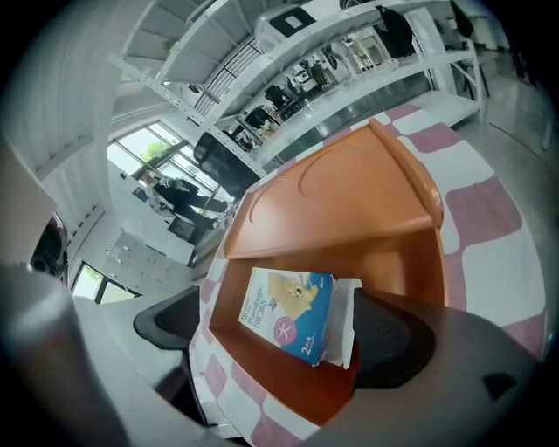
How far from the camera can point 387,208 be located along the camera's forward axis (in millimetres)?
75

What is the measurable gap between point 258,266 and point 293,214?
0.116 metres

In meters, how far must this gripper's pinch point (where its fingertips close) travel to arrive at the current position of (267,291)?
0.072

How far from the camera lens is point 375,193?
0.086 metres

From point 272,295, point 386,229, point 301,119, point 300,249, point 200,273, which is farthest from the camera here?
point 200,273

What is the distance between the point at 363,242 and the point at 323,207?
4.7cm

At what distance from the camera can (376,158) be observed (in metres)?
0.097

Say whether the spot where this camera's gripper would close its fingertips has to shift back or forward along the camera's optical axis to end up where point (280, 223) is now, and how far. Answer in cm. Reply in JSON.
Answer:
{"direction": "forward", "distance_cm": 4.5}

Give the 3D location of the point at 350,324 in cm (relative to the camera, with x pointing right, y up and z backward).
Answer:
(6.8, -9.7, -9.8)

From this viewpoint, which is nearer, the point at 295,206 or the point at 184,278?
the point at 295,206

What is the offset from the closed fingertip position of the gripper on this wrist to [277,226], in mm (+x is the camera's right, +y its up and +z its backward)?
(4, 48, -45)

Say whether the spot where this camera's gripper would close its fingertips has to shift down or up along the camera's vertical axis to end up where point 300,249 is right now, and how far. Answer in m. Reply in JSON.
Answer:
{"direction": "up", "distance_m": 0.030}

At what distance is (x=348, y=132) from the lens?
0.139 metres

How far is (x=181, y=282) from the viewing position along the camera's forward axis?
2024mm

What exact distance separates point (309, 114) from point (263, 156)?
35.2 cm

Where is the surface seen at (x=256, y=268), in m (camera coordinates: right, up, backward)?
(-0.038, -0.074, -0.204)

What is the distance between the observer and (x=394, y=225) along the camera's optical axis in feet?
0.222

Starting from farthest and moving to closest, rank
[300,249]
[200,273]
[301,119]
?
[200,273] > [301,119] > [300,249]

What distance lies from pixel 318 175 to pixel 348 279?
0.120m

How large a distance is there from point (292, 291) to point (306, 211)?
0.092m

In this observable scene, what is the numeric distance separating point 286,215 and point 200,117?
0.738 m

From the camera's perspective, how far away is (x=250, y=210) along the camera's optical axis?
0.226m

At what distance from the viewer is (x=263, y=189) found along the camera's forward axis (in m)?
0.234

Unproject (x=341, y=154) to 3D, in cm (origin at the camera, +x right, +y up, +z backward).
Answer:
(7.0, 7.9, -13.4)

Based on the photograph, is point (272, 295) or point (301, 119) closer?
point (272, 295)

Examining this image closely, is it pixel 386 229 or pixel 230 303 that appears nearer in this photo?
pixel 386 229

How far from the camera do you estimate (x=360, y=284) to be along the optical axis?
0.112 m
